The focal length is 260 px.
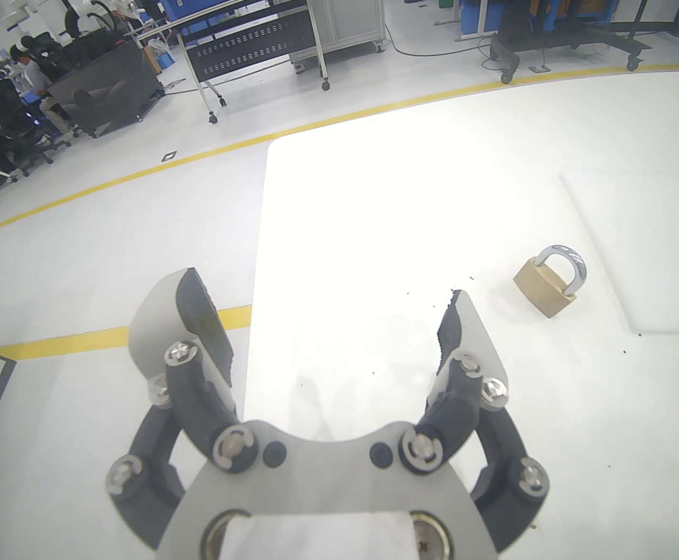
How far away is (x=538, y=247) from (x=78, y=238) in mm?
2503

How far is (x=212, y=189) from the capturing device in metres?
1.65

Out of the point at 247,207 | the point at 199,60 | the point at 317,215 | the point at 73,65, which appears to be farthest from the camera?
the point at 73,65

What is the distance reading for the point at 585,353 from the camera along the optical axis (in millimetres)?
200

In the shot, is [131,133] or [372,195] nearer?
[372,195]

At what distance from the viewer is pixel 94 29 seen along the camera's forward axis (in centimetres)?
239.5

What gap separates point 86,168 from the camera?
2.42m

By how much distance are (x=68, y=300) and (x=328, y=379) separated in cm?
189.8

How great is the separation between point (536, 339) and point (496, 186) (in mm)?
189

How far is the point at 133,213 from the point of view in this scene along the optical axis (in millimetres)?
1706

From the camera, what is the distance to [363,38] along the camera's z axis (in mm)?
2360

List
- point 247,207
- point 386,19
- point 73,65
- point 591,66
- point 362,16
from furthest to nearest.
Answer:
point 386,19 → point 73,65 → point 362,16 → point 591,66 → point 247,207

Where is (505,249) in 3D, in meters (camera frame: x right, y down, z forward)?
(0.168, -0.031, 0.260)

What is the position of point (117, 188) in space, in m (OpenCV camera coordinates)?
(-1.834, -0.752, 1.976)

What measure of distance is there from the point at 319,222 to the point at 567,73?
248.6cm

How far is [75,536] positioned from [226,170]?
6.359 feet

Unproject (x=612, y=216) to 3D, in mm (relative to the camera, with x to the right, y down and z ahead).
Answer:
(289, -67, 259)

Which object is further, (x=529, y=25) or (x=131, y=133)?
(x=131, y=133)

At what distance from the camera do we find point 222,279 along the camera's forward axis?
1195 mm

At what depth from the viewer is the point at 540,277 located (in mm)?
228

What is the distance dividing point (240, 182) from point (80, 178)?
2054mm

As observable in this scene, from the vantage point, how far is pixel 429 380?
0.21 meters

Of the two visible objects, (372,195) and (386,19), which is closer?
(372,195)
